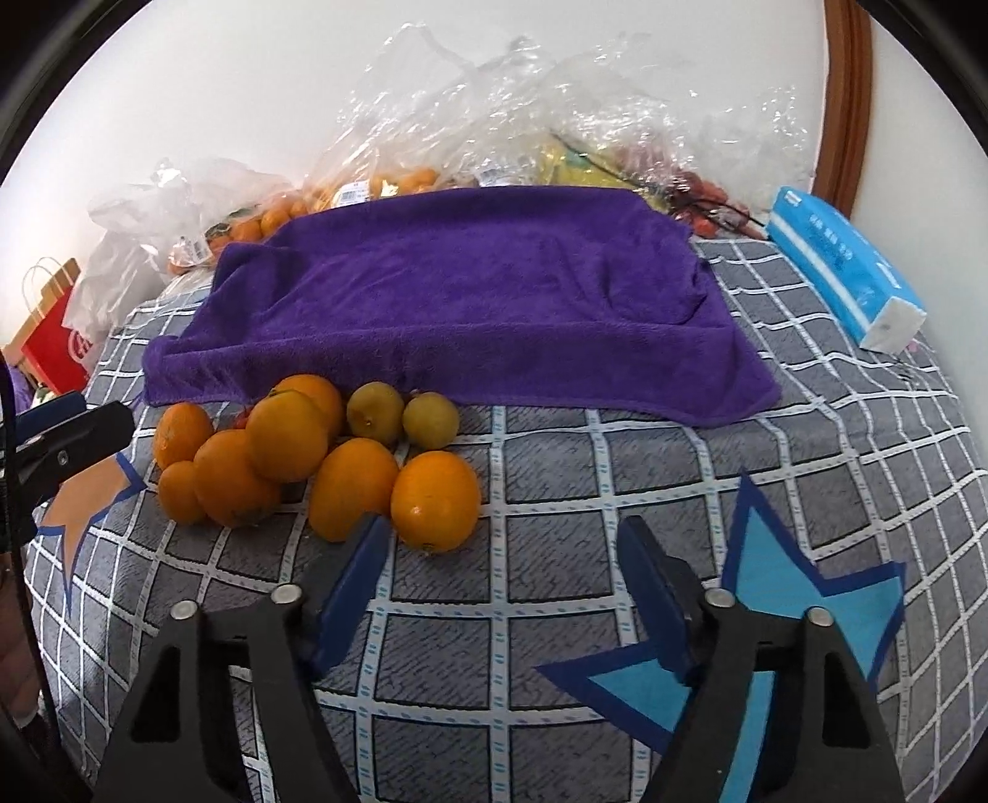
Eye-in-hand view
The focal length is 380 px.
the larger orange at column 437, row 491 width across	3.1 centimetres.
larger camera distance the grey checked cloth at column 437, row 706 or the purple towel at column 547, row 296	The purple towel.
